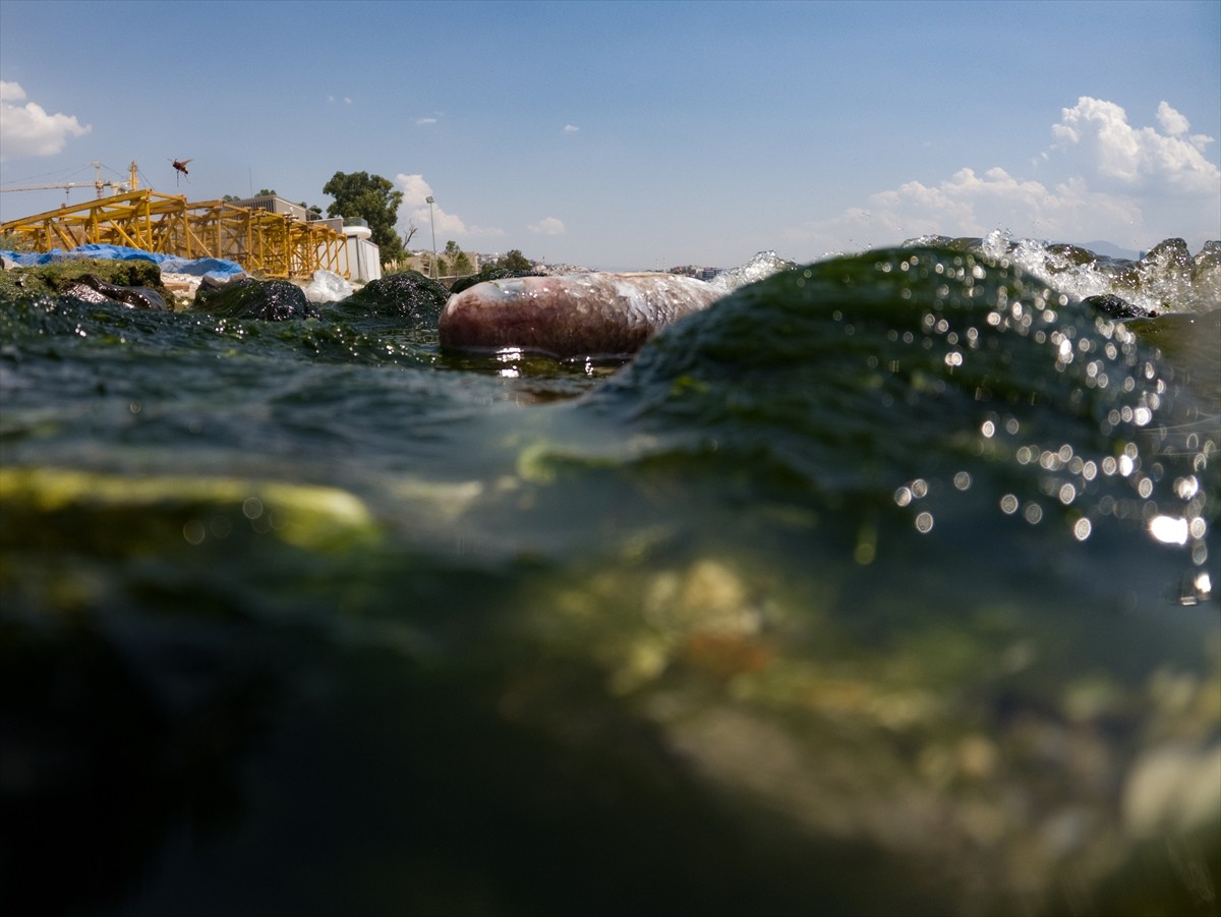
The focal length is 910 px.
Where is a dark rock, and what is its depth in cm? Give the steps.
Pixel: (254, 299)
Edge pixels: (195, 294), (316, 309)
Size in the image = √((316 − 195)² + (309 − 294)²) = 122 px
Real size ≈ 35.0 cm
Depth = focal length × real size ÷ size in the image = 910 × 35.0 ÷ 122 = 261.1 cm
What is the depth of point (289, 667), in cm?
70.1
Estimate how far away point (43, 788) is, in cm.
67.6
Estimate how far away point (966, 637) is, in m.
0.726
